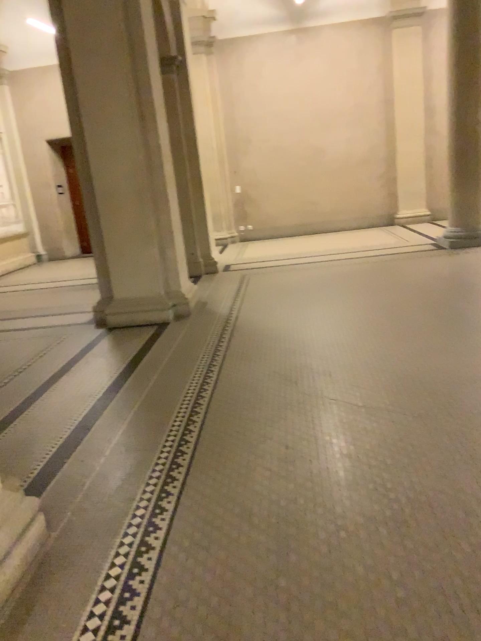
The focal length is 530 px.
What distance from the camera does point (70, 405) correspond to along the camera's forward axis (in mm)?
3668

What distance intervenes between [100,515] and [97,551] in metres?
0.24

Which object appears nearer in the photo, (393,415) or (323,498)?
(323,498)

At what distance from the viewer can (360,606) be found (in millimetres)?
1739

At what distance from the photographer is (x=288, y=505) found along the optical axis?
2307 mm

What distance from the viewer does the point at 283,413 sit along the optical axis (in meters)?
3.21

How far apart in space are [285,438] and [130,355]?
6.89 feet

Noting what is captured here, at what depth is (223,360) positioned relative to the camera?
167 inches

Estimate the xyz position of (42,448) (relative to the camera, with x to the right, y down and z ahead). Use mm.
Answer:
(-1132, 775, 3064)

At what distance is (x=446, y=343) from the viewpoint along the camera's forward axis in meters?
4.06

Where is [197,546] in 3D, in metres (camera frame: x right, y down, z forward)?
(-0.17, 0.93, 2.12)

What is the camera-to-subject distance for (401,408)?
309cm

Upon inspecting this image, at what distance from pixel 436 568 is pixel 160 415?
193cm

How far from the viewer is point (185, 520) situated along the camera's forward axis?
230cm

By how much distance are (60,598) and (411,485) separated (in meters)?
1.49

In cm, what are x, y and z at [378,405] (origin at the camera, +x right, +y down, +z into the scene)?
(82, 55, 315)

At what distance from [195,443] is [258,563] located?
1.05m

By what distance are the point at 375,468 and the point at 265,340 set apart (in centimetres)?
218

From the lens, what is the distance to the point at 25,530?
2.07 metres
